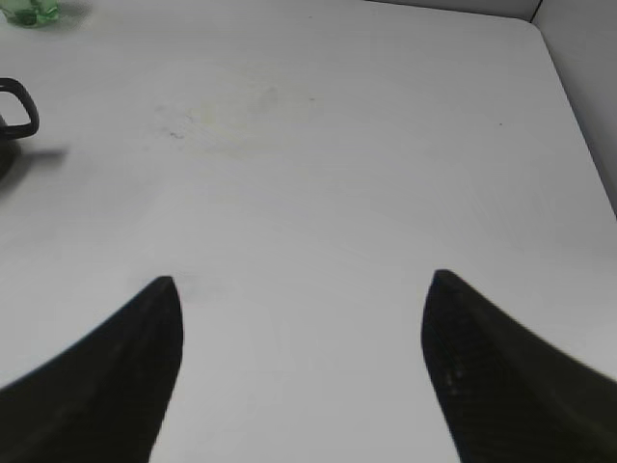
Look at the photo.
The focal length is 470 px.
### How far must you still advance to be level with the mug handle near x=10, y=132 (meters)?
I'd say 0.279 m.

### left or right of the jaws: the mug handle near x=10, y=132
Confirmed: left.

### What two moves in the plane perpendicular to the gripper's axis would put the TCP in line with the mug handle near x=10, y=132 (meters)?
Move the gripper 0.230 m left and 0.025 m down.

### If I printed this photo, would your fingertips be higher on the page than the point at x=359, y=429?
Yes.

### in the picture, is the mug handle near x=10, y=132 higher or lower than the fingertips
The mug handle near x=10, y=132 is higher in the picture.

